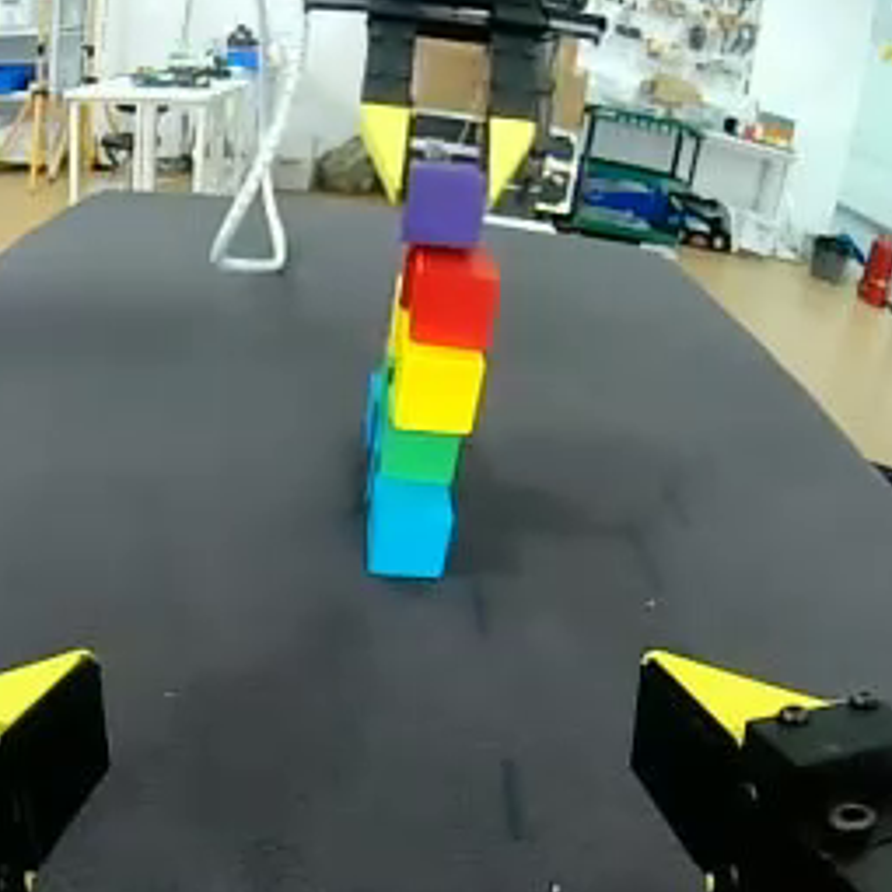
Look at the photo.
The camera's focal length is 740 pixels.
Question: How far should the jaws open to grab the red cube @ 449,281?
1. 1.7 centimeters 2. 0.4 centimeters 3. 0.9 centimeters 4. 3.3 centimeters
Answer: 4

